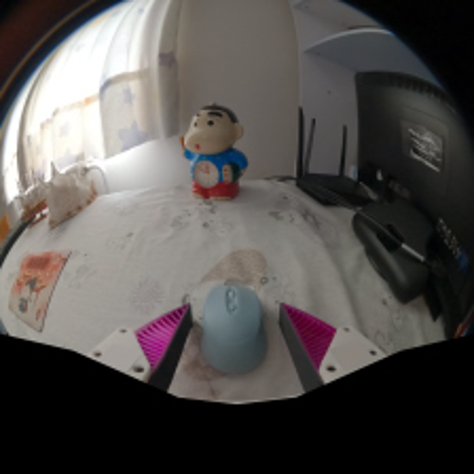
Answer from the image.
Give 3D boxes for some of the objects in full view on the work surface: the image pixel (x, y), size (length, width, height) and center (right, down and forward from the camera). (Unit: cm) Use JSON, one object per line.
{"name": "light blue computer mouse", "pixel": [233, 337], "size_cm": [8.6, 6.0, 3.3], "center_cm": [-0.2, 9.1, 16.4]}

